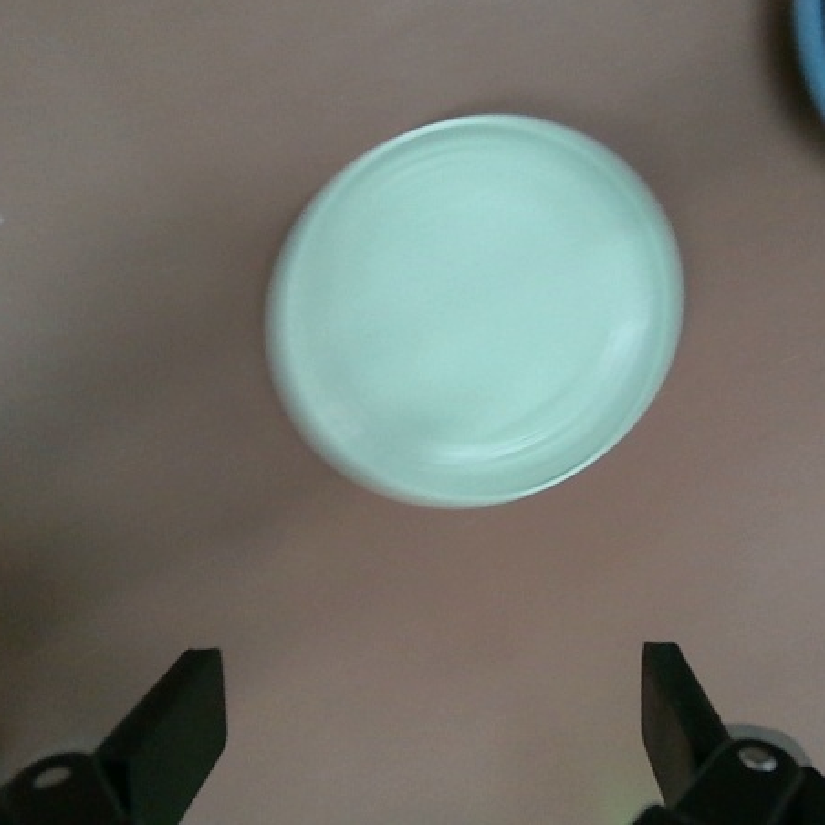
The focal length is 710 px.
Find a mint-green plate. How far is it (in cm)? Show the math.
Position in the image: (473, 318)
Edges: (390, 141), (560, 480)
Size in the image = √((560 - 390)² + (480 - 141)²) = 379 px
True size ≈ 20.0 cm
Depth = focal length × true size / size in the image = 710 × 20.0 / 379 = 37.5 cm
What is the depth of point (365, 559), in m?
0.422
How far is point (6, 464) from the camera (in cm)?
36.0
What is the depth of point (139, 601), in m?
0.406
